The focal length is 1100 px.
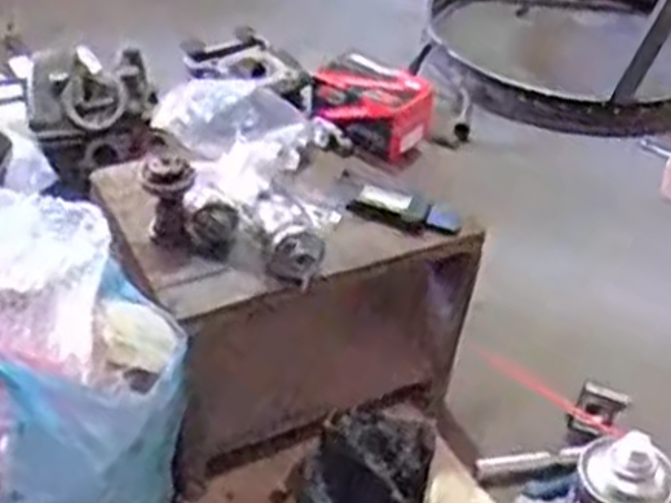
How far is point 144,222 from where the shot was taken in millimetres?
890

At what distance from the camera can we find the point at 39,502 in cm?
62.3

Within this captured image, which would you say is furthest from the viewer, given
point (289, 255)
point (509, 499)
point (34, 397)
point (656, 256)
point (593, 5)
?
point (593, 5)

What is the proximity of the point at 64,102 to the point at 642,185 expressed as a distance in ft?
2.345

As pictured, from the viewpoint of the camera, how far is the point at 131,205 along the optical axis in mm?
916

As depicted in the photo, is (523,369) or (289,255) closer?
(289,255)

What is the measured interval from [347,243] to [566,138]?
0.635m

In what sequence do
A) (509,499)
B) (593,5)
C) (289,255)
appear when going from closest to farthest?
(289,255) < (509,499) < (593,5)

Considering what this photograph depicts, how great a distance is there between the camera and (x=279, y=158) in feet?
3.069

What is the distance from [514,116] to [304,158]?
0.604m

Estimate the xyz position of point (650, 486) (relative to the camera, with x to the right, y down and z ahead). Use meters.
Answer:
(0.201, 0.150, 0.705)

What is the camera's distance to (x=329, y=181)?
0.932 m

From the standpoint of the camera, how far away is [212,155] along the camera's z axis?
94.1 centimetres

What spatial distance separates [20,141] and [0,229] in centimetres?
33.7

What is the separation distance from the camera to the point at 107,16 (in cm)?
184.6

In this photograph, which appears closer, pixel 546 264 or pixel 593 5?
pixel 546 264

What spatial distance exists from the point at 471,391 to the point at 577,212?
0.395 metres

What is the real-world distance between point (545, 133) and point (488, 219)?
0.549 feet

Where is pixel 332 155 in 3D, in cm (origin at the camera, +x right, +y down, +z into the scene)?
(-0.3, -8.4, 95.9)

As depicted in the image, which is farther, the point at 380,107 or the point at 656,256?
the point at 656,256

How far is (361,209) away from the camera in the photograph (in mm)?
913

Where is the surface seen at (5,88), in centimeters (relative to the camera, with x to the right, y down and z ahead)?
(-32.9, -16.3, 110.2)

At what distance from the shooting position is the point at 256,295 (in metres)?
0.841
